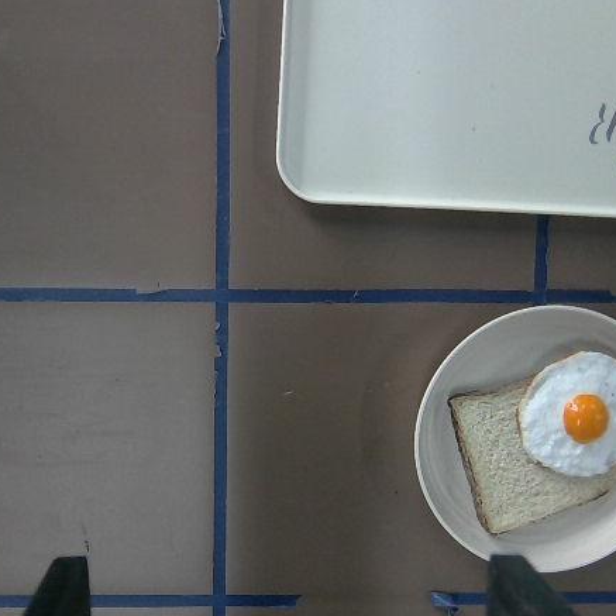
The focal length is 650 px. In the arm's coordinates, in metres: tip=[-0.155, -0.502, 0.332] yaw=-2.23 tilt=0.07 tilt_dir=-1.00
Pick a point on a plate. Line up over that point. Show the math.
Plate: pixel (515, 346)
Going straight down, the gripper lands at: (241, 394)
Offset right in the image ~ 0.204 m
Offset up in the image ~ 0.034 m
Image right, in the arm's axes = (cos(yaw), sin(yaw)) = (cos(-2.23), sin(-2.23)) = (-0.612, -0.790)
Image up, in the arm's axes = (-sin(yaw), cos(yaw)) = (0.790, -0.612)
Move = offset right * image right + offset up * image up = 0.204 * (-0.612, -0.790) + 0.034 * (0.790, -0.612) = (-0.098, -0.182) m
Goal = tip + move = (-0.155, -0.502) + (-0.098, -0.182) = (-0.253, -0.684) m
Distance to move = sqrt((-0.098)**2 + (-0.182)**2) = 0.207 m
Lined up already (within 0.02 m)? 0.207 >= 0.02, so no
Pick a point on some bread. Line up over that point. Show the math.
Bread: pixel (518, 491)
Going straight down, the gripper lands at: (241, 394)
Offset right in the image ~ 0.204 m
Offset up in the image ~ -0.074 m
Image right, in the arm's axes = (cos(yaw), sin(yaw)) = (cos(-2.23), sin(-2.23)) = (-0.612, -0.790)
Image up, in the arm's axes = (-sin(yaw), cos(yaw)) = (0.790, -0.612)
Move = offset right * image right + offset up * image up = 0.204 * (-0.612, -0.790) + (-0.074) * (0.790, -0.612) = (-0.183, -0.116) m
Goal = tip + move = (-0.155, -0.502) + (-0.183, -0.116) = (-0.338, -0.618) m
Distance to move = sqrt((-0.183)**2 + (-0.116)**2) = 0.217 m
Lined up already (within 0.02 m)? 0.217 >= 0.02, so no
